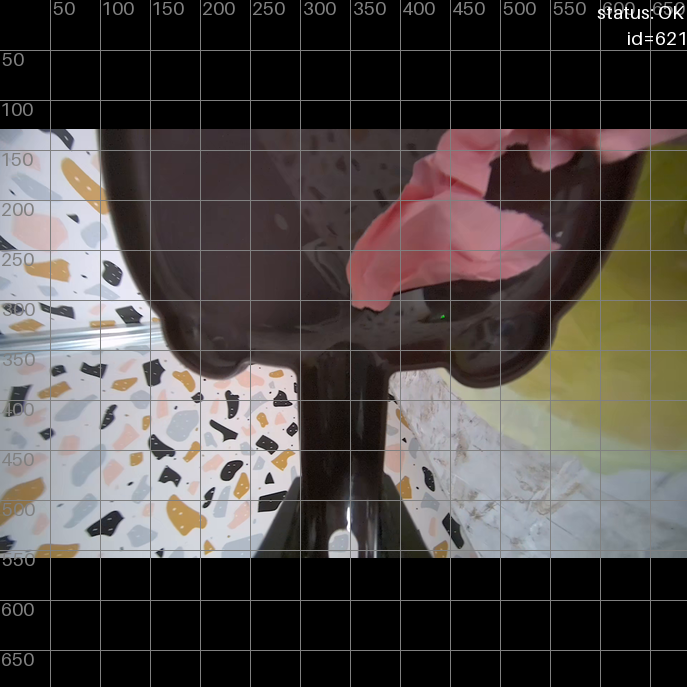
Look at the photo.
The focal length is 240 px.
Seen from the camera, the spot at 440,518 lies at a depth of 52.4cm.
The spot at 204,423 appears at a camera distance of 49.6cm.
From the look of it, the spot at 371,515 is 7.6cm from the camera.
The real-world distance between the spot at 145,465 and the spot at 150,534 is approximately 10.6cm.
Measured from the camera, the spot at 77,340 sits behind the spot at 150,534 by 8.1cm.
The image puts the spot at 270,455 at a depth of 50.0cm.
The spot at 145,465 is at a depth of 43.4cm.
